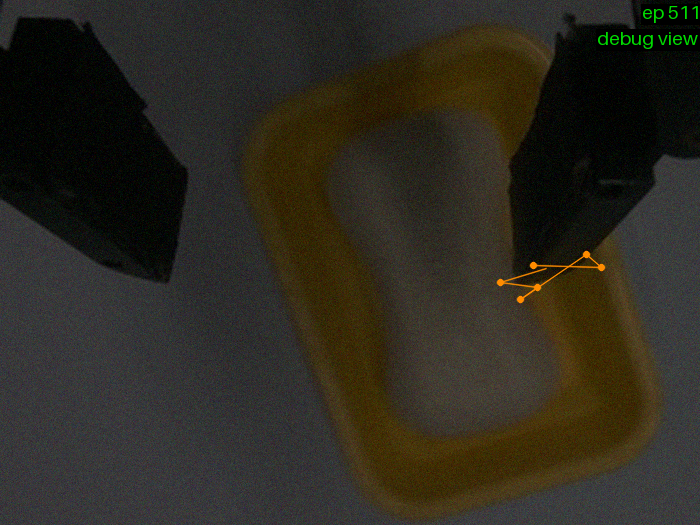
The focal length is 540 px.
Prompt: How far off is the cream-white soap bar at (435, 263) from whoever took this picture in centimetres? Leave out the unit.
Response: 14.1

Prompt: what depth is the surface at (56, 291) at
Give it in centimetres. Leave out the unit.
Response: 21.2

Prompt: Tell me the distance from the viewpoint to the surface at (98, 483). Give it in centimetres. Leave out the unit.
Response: 21.7

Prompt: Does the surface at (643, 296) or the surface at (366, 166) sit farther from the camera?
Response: surface at (643, 296)

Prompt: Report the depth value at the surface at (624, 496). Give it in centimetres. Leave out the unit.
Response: 17.9

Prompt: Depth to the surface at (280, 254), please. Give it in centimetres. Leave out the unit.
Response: 15.6

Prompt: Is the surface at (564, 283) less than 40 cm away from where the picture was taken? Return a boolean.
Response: True

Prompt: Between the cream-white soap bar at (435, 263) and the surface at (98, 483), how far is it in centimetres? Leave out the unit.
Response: 16.4

